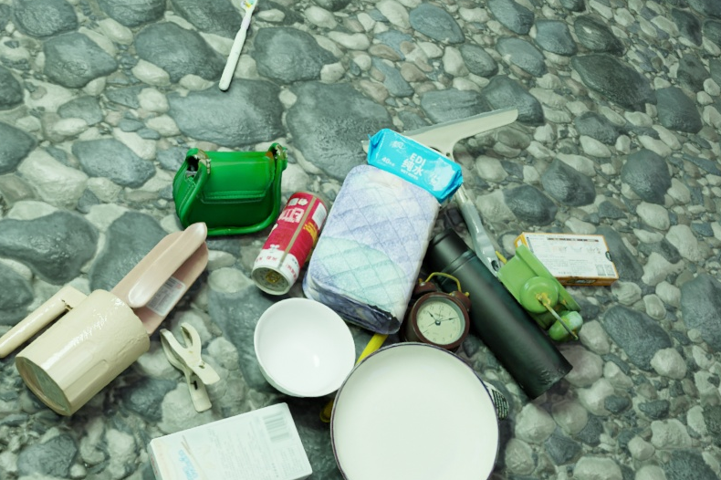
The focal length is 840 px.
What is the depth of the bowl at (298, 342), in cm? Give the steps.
Edge pixels: (253, 346), (355, 347)
Real size across the line of sight ≈ 11.6 cm
Apparent size = √((355 − 253)² + (347 − 346)²) = 102 px
Distance from the camera = focal length × real size / apparent size = 840 × 11.6 / 102 = 95.5 cm
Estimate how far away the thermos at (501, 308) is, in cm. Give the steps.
Edge pixels: (432, 237), (554, 384)
Real size across the line of sight ≈ 25.2 cm
Apparent size = √((554 − 432)² + (384 − 237)²) = 191 px
Distance from the camera = focal length × real size / apparent size = 840 × 25.2 / 191 = 110.8 cm
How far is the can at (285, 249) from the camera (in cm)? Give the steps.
Edge pixels: (316, 194), (264, 292)
Real size across the line of sight ≈ 13.5 cm
Apparent size = √((316 − 264)² + (292 − 194)²) = 111 px
Distance from the camera = focal length × real size / apparent size = 840 × 13.5 / 111 = 102.2 cm
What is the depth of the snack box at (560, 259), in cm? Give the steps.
Edge pixels: (515, 248), (609, 251)
Real size across the line of sight ≈ 13.8 cm
Apparent size = √((609 − 515)² + (251 − 248)²) = 94 px
Distance from the camera = focal length × real size / apparent size = 840 × 13.8 / 94 = 123.3 cm
